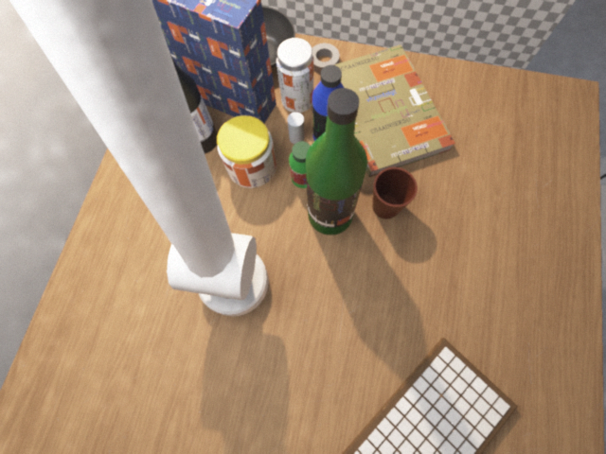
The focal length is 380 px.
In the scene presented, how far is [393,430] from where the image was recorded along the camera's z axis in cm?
52.8

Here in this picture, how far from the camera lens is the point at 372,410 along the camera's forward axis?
1.802 feet

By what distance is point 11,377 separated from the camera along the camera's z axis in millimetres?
577

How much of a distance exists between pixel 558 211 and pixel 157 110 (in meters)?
0.654

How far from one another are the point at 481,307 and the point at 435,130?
30.5 centimetres

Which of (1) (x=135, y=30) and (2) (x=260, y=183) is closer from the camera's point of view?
(1) (x=135, y=30)

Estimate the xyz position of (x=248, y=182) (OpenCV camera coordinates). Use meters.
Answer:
(-0.090, -0.075, 0.638)

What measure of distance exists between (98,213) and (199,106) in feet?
0.852

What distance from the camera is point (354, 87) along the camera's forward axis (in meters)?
0.701

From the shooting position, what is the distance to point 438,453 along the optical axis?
51.5 centimetres

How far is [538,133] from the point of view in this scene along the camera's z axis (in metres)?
0.686

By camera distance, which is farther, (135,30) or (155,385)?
(155,385)

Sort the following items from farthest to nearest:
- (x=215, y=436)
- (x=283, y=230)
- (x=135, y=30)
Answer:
(x=283, y=230) > (x=215, y=436) > (x=135, y=30)

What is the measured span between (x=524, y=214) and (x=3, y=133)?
2.984 ft

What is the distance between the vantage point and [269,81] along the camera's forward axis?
25.43 inches

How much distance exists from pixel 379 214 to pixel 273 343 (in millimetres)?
265

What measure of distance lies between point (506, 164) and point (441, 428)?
0.443 m

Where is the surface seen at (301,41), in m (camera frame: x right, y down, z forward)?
(-0.002, -0.296, 0.611)

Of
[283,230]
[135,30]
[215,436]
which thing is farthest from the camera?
[283,230]

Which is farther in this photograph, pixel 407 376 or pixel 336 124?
pixel 407 376

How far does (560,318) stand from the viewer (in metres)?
0.583

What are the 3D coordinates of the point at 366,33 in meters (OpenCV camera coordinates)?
(0.187, -0.565, 1.123)

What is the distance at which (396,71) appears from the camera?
0.710 m
